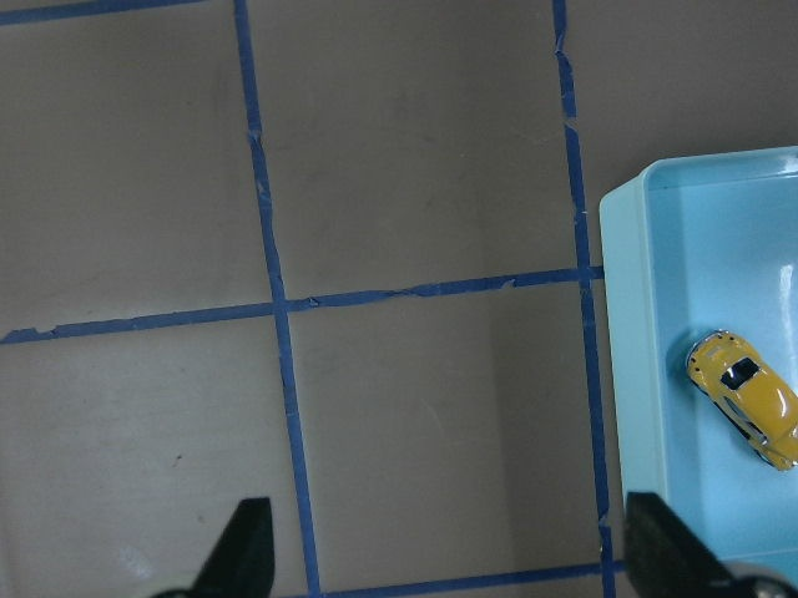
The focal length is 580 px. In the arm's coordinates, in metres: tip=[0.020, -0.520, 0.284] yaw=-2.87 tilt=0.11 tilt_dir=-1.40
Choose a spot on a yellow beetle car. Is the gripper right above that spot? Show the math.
Yellow beetle car: at (727, 368)
Spot straight below the gripper: (415, 370)
Offset right in the picture ≈ 0.227 m
Offset up in the picture ≈ 0.000 m
Picture right, in the arm's axes = (cos(yaw), sin(yaw)) = (cos(-2.87), sin(-2.87)) = (-0.963, -0.268)
Picture up, in the arm's axes = (-sin(yaw), cos(yaw)) = (0.268, -0.963)
Move = offset right × picture right + offset up × picture up = 0.227 × (-0.963, -0.268) + 0.000 × (0.268, -0.963) = (-0.219, -0.061) m
Target = tip + move = (0.020, -0.520) + (-0.219, -0.061) = (-0.199, -0.581) m
Length of the move = √((-0.219)² + (-0.061)²) = 0.227 m
Lined up (within 0.02 m)? 0.227 ≥ 0.02, so no
